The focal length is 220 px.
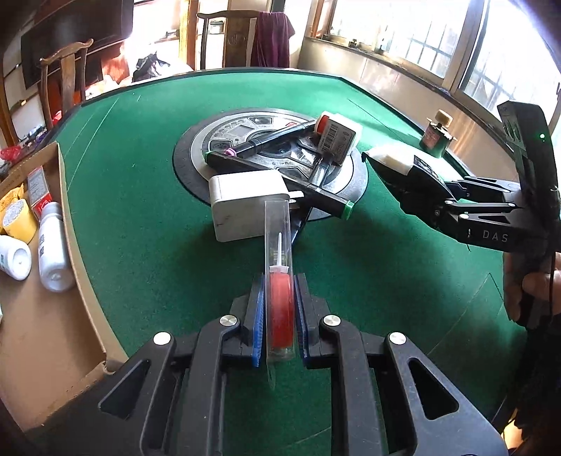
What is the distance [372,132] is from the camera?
1.063 feet

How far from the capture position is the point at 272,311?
9.5 centimetres

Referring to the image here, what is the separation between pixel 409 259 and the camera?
17.1cm

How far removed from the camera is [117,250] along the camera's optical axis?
135 millimetres

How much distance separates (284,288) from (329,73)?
744 millimetres

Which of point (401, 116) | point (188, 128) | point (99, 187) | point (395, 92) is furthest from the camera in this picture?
point (395, 92)

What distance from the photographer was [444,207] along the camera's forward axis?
0.133 meters

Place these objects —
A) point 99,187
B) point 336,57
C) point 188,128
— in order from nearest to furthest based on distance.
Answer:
point 99,187, point 188,128, point 336,57

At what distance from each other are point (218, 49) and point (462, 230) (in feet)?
6.397

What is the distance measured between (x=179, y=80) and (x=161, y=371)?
0.582 metres

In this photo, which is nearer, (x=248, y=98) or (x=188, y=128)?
(x=188, y=128)

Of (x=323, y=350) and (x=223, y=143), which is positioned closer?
(x=323, y=350)

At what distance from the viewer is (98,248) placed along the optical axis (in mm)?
133

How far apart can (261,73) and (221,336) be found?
61.0 cm

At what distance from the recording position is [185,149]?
8.62 inches

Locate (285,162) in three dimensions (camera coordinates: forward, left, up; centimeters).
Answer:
(22.2, -0.8, 7.1)

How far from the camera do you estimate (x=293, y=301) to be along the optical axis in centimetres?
9.8

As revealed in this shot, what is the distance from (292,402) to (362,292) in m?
0.091

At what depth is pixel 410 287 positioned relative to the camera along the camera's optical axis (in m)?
0.153

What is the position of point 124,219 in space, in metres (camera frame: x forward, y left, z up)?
(0.153, 0.133, 0.008)

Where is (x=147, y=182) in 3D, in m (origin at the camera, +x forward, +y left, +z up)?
(0.182, 0.128, 0.046)

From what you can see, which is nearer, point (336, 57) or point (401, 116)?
point (401, 116)

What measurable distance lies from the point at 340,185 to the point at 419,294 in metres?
0.132
